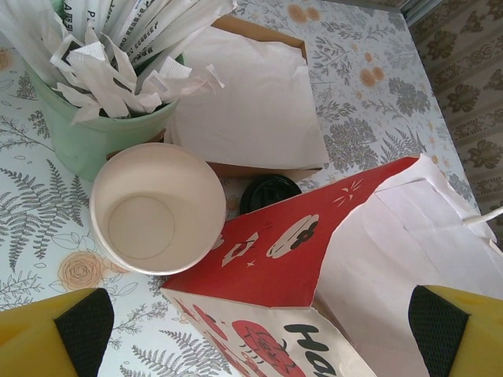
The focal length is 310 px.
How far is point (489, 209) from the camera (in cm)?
70.7
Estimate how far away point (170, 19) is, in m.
0.208
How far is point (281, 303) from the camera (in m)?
0.129
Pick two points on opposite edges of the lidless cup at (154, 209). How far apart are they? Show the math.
True size ≈ 8.7 cm
Edges: (89, 209), (225, 209)
Size in pixels = 225 - 89 = 136 px
